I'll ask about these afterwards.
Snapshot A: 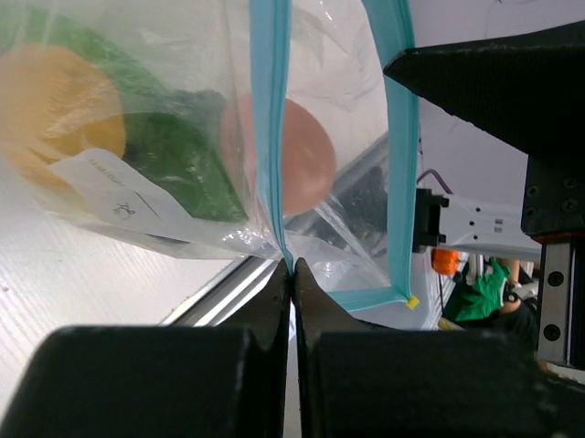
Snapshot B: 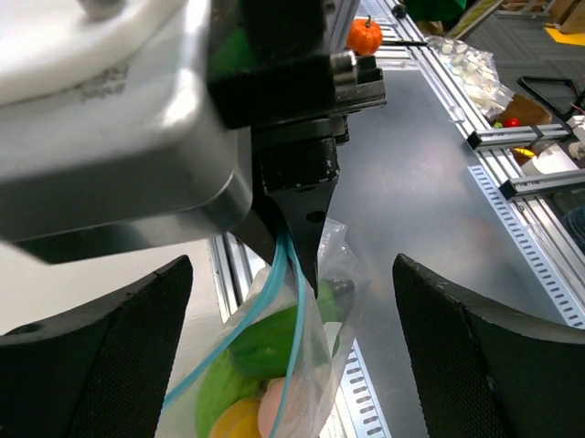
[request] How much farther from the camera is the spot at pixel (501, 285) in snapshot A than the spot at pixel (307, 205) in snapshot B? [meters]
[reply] 1.227 m
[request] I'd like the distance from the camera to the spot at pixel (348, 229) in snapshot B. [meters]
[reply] 0.534 m
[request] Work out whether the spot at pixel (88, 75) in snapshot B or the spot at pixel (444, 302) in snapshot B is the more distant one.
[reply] The spot at pixel (444, 302) in snapshot B
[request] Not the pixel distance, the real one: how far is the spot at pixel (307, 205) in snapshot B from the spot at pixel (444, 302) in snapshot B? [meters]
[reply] 0.052 m
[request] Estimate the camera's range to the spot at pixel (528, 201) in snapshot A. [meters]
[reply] 0.168 m
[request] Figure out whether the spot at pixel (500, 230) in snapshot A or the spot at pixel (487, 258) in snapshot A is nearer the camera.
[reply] The spot at pixel (500, 230) in snapshot A
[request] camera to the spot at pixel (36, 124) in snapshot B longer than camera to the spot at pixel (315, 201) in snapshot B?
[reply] No
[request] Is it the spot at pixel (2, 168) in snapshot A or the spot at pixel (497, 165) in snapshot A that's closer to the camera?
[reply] The spot at pixel (2, 168) in snapshot A
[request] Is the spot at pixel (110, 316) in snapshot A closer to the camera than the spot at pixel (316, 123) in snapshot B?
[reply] No
